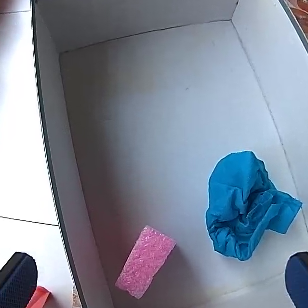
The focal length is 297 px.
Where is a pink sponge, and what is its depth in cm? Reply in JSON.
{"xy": [145, 261], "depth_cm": 18.6}
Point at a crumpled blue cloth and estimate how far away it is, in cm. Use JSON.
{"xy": [243, 206], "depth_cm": 21.8}
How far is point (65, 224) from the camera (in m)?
0.17
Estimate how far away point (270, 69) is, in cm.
26.2
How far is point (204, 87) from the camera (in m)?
0.29
